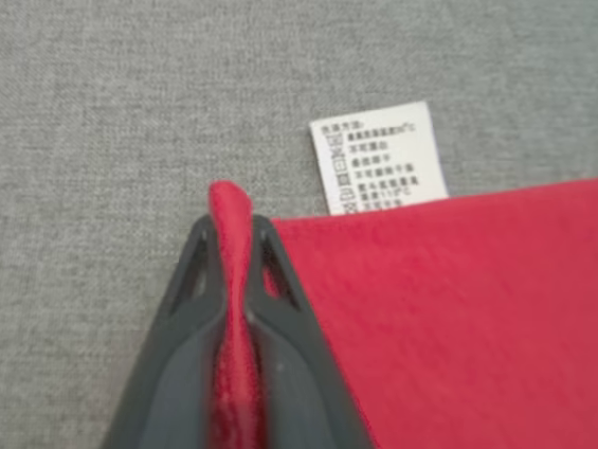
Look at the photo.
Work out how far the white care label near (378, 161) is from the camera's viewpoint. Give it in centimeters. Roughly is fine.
12 cm.
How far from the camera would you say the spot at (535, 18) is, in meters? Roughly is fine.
0.15 m.
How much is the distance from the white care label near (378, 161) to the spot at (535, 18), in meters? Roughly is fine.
0.07 m.
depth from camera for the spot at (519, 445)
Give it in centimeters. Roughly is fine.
9 cm.
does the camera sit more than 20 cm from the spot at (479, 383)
No.
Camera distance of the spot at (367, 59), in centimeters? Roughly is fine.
13 cm.
